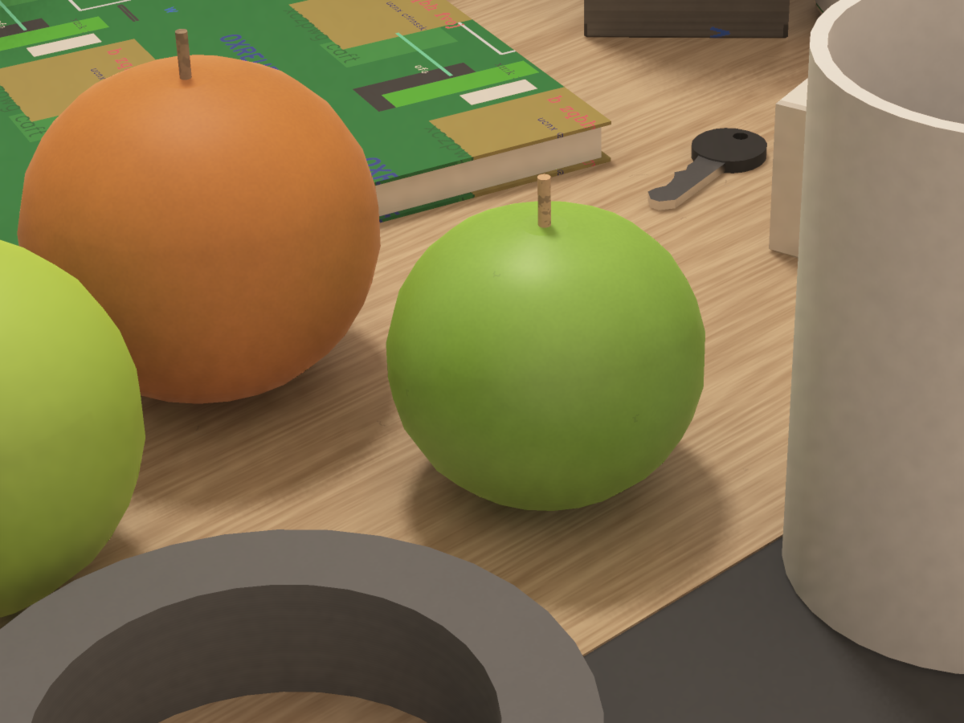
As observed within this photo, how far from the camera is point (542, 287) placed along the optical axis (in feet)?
1.401

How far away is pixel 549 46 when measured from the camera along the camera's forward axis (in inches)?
25.71

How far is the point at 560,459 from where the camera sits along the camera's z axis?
1.412ft

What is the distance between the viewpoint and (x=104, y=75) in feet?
2.020

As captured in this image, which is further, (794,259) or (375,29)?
(375,29)

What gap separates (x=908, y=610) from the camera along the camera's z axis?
1.347ft

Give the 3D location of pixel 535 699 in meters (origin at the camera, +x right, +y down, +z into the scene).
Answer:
(0.009, 0.055, 0.373)

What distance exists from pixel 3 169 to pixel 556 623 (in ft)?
0.788

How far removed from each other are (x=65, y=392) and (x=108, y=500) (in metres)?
0.023

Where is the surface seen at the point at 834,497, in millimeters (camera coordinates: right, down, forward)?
(63, 24, 412)

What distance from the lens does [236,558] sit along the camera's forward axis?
1.338 feet

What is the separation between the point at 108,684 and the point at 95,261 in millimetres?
98

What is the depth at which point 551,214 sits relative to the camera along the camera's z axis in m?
0.443

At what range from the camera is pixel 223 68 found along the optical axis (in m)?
0.477

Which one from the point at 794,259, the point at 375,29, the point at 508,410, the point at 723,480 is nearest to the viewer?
the point at 508,410

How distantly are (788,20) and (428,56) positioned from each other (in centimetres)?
10.6

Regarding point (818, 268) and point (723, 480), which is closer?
point (818, 268)

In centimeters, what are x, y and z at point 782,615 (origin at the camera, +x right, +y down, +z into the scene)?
(5.6, 4.7, 43.0)

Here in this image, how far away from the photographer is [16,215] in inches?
21.58

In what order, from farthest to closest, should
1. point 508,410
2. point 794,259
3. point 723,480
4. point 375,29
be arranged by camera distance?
point 375,29
point 794,259
point 723,480
point 508,410

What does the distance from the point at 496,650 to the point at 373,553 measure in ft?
0.116

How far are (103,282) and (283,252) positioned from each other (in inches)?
1.43

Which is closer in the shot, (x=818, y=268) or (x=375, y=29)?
(x=818, y=268)
